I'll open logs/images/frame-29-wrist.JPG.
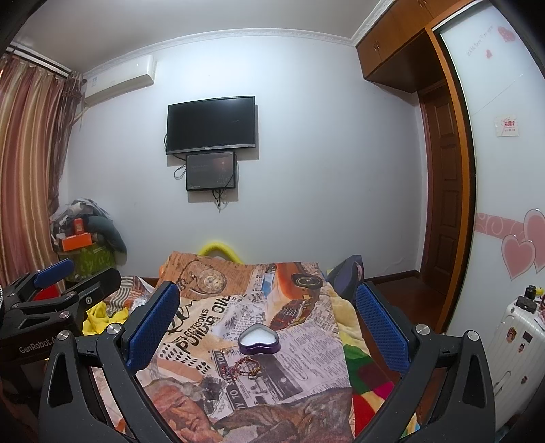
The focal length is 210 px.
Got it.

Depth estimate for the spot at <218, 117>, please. It's roughly 1.47 m from the lens.
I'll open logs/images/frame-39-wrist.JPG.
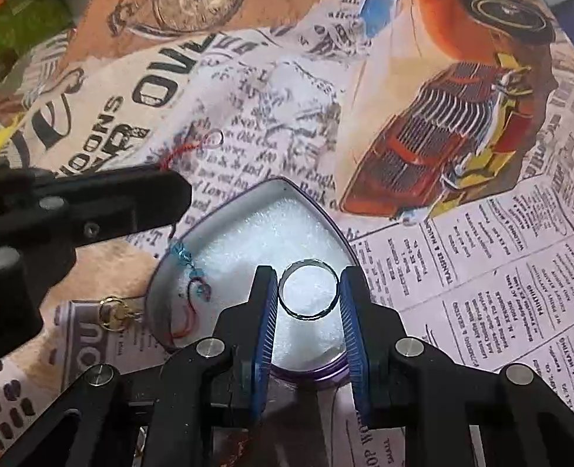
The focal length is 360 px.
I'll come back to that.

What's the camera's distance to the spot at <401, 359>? It's about 0.07 m away.
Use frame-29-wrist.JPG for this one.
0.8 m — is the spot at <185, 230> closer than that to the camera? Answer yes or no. no
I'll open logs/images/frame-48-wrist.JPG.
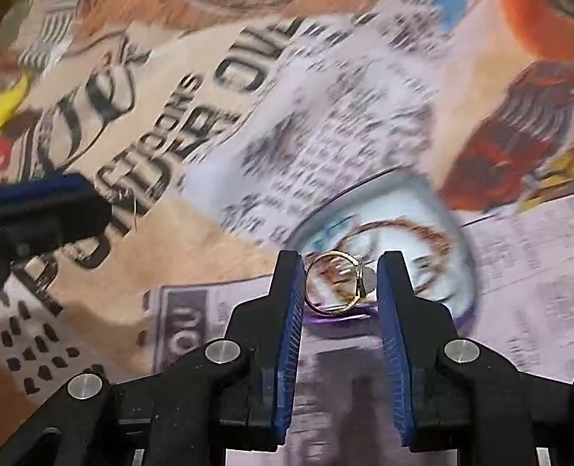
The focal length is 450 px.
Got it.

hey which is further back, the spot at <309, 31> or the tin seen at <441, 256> That's the spot at <309, 31>.
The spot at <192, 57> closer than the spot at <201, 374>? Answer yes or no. no
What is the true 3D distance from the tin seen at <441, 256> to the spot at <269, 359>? About 0.16 m.
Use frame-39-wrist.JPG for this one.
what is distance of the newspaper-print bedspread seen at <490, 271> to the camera It's about 0.16 m away.
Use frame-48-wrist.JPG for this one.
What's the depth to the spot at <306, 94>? Estimated at 0.29 m.
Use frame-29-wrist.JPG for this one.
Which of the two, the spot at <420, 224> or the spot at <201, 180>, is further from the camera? The spot at <420, 224> is more distant.
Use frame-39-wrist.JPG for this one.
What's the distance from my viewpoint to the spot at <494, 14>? The spot at <494, 14> sits about 0.35 m away.
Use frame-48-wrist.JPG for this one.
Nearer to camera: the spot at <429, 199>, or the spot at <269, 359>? The spot at <269, 359>, by the look of it.
